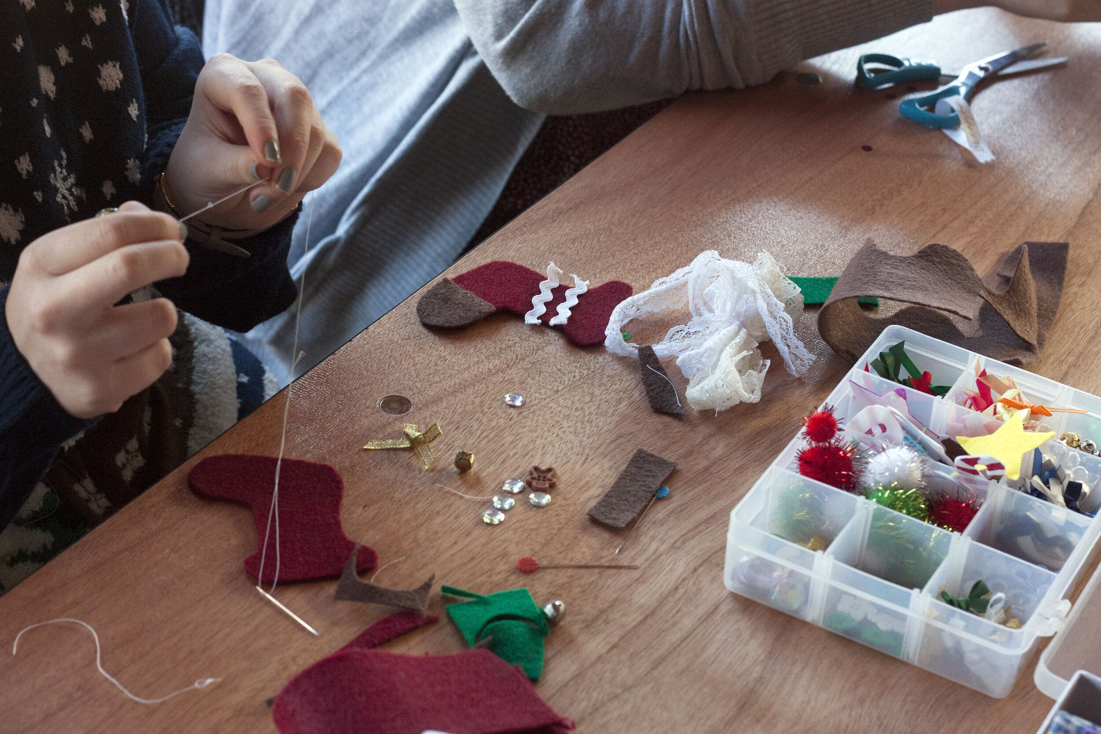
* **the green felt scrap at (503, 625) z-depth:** 0.642 m
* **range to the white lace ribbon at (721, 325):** 0.791 m
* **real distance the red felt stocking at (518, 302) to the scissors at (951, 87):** 0.433 m
